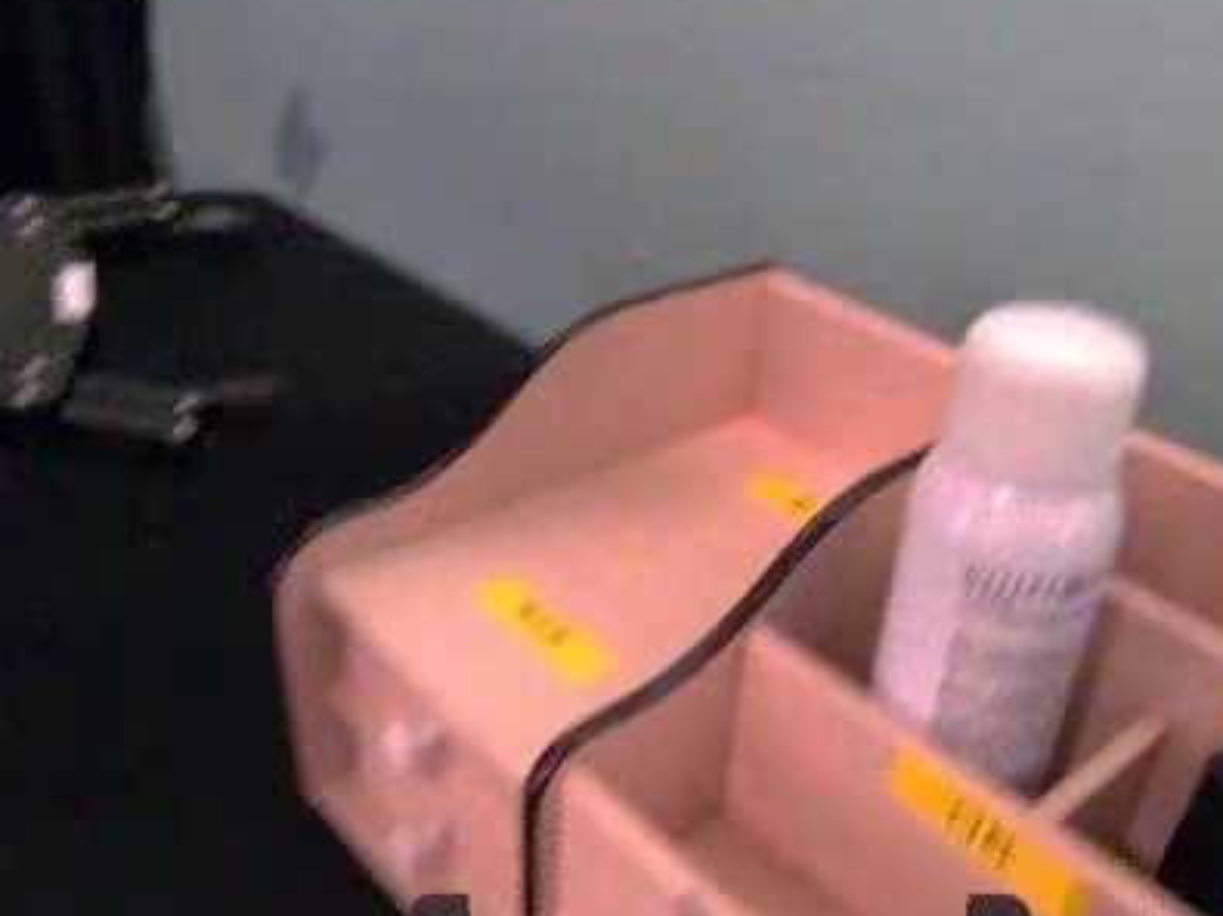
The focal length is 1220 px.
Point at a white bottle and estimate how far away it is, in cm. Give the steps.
Pixel: (1017, 502)
Opposite edges: (942, 747), (1082, 308)
Size in the image = √((1082 - 942)² + (747 - 308)²) = 461 px
Actual size ≈ 9.8 cm
Distance = focal length × actual size / size in the image = 1220 × 9.8 / 461 = 25.9 cm
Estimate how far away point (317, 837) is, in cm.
37.0
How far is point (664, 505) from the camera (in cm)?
38.2
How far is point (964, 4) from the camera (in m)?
0.422
